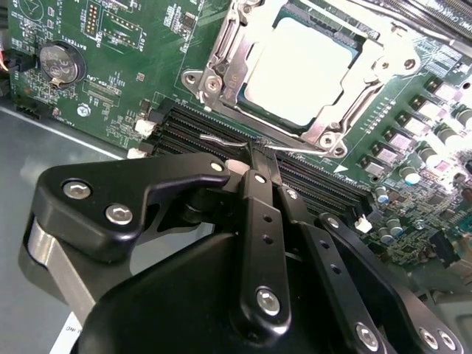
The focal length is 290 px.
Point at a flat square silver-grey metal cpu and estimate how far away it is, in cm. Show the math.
Position in the image: (302, 70)
Edges: (277, 116), (322, 33)
Size in pixels = √((322 − 277)² + (116 − 33)²) = 94 px
Physical size ≈ 4.4 cm
Depth = focal length × physical size / size in pixels = 290 × 4.4 / 94 = 13.6 cm
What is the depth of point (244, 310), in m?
0.061
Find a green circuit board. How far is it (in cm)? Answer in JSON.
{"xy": [110, 51], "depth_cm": 15.2}
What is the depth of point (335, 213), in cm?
19.5
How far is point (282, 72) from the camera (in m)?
0.141
